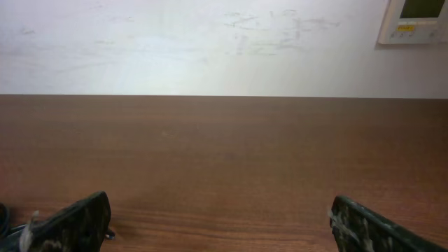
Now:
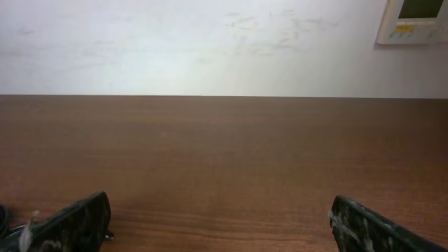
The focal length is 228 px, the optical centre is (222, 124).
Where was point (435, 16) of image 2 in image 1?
[437, 16]
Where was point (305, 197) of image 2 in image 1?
[306, 197]
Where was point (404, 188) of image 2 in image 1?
[406, 188]
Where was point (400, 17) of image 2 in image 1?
[401, 17]
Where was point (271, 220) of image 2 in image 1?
[272, 220]
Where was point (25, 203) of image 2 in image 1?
[26, 202]
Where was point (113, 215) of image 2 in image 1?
[114, 215]
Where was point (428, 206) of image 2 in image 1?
[429, 207]
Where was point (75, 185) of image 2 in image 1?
[76, 185]
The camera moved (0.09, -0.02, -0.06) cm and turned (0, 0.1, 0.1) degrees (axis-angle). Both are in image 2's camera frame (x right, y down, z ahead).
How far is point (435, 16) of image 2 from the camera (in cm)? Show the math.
In image 1: (437, 16)
Lens distortion: small
With the camera's turn undone = (437, 16) rotated by (0, -0.1, -0.1) degrees = (436, 16)
Disparity in x = 436 − 435 = 1 px, too small to triangulate
Estimated depth ≈ 50.0 cm
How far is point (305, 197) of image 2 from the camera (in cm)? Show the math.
In image 1: (306, 197)
Lens distortion: small
With the camera's turn undone = (306, 197) rotated by (0, -0.1, -0.1) degrees = (306, 197)
Disparity in x = 306 − 305 = 1 px, too small to triangulate
Estimated depth ≈ 31.5 cm
